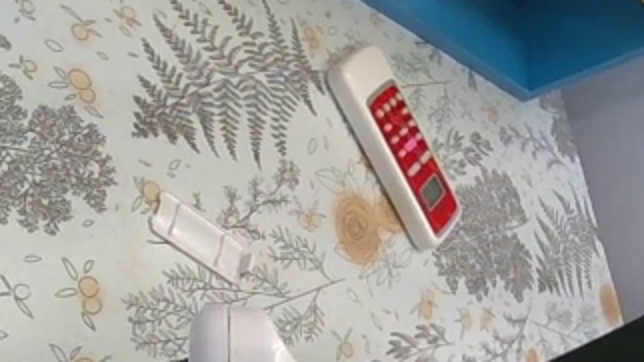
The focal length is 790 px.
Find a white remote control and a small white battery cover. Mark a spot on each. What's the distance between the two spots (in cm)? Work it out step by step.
White remote control: pixel (363, 85), depth: about 48.3 cm
Small white battery cover: pixel (181, 225), depth: about 37.6 cm
Difference in the image plane: about 13.9 cm
Depth difference = 48.3 - 37.6 = 10.7 cm
Straight-line distance = sqrt(difference in the image plane^2 + depth difference^2) = sqrt(13.9^2 + 10.7^2) = 17.5 cm
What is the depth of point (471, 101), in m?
0.614
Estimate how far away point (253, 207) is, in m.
0.416
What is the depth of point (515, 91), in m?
0.660
